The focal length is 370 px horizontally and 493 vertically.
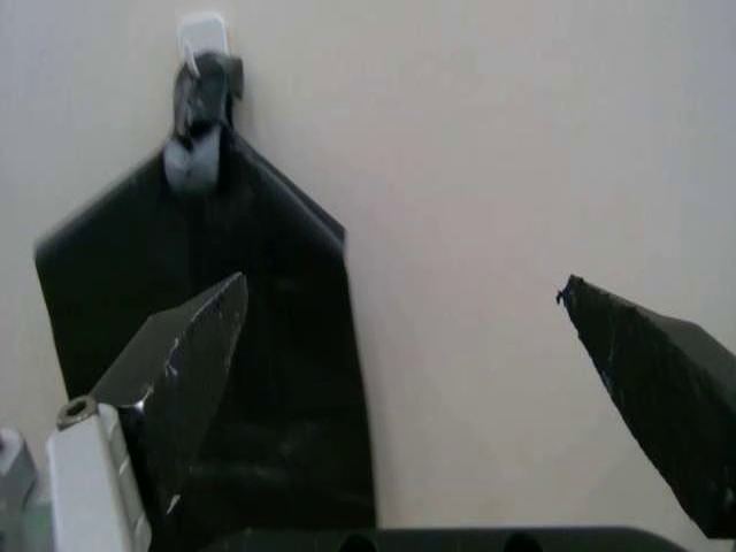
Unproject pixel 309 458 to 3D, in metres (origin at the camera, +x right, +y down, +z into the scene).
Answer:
(-0.057, 0.144, 0.397)

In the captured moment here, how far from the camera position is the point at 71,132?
1.348ft

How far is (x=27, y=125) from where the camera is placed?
41.2cm

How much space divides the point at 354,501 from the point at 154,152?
0.36 meters

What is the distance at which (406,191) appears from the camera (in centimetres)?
40.7

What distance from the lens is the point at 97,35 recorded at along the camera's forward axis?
395mm

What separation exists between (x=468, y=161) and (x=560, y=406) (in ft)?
0.79

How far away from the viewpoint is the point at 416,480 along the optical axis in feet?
1.50

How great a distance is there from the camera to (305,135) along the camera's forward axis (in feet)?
1.32

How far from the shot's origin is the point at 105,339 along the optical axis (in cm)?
37.7

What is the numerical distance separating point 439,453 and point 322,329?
0.19 m

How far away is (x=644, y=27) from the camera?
1.217 feet

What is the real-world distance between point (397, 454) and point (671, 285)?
340 mm

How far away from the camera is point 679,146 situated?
0.39m

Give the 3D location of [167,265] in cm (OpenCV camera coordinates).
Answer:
(-20.3, -1.0, 38.6)

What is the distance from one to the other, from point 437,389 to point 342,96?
0.884ft

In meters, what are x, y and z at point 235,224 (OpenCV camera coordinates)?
(-0.128, -0.040, 0.374)

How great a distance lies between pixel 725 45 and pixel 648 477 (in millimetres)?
362
